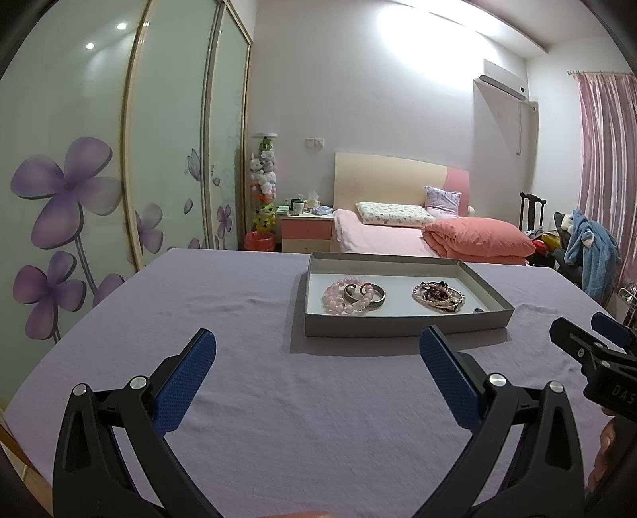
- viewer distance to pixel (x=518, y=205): 2.32 meters
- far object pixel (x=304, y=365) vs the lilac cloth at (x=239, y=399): Pixel (x=304, y=365)
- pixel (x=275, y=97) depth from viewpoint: 1.95 meters
